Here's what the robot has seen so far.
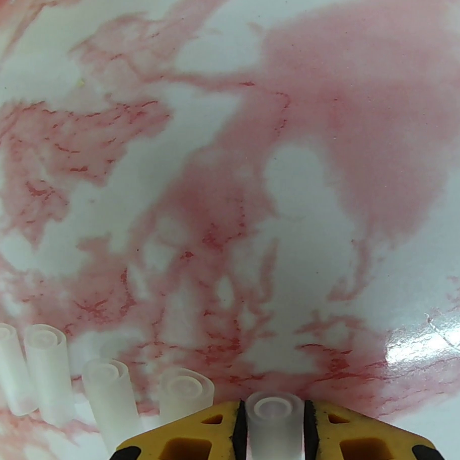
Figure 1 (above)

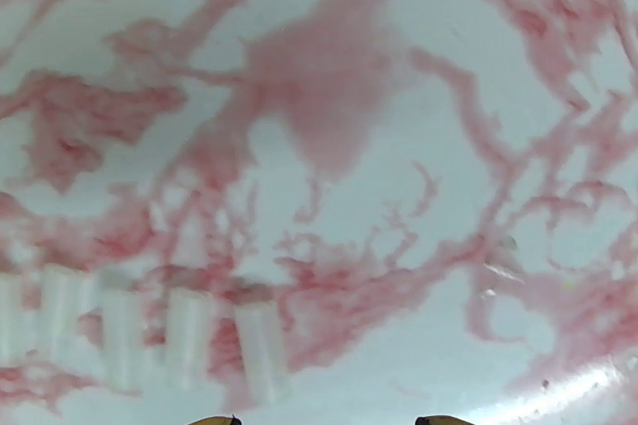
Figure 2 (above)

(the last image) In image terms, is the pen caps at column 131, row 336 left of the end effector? yes
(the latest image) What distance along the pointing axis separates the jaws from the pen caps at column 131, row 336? 82 millimeters
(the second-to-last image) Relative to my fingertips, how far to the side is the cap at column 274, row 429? right 5 millimeters
